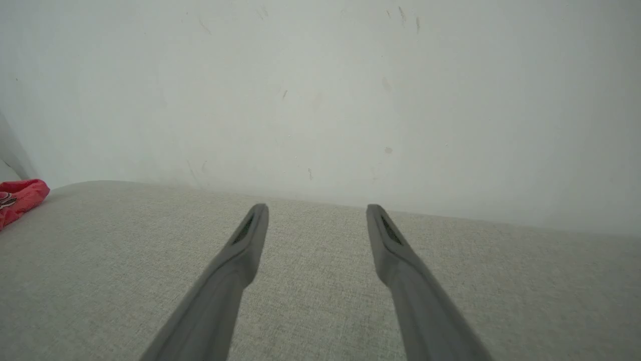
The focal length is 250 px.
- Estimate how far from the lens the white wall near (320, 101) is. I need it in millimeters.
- about 361 mm
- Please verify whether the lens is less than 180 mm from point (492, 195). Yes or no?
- no
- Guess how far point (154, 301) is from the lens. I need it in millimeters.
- about 177 mm
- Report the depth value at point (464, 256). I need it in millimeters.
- about 210 mm
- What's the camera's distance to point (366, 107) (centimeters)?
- about 34.3 cm
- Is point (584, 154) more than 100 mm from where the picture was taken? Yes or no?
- yes
